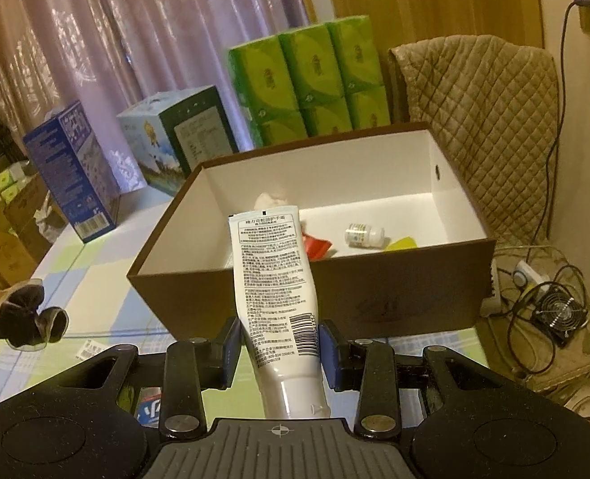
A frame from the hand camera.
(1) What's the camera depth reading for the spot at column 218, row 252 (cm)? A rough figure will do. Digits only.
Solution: 50
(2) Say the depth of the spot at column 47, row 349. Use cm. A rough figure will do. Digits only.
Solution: 41
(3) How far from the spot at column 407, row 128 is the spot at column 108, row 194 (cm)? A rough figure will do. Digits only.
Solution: 64
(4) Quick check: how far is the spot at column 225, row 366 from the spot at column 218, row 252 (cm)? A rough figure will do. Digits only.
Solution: 41
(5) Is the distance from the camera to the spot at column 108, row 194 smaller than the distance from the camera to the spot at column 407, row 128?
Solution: no
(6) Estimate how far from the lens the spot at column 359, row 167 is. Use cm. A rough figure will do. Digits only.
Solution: 47
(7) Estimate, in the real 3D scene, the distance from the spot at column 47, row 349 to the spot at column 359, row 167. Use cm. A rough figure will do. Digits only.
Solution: 57
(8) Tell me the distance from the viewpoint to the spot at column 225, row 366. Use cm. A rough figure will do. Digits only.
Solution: 10
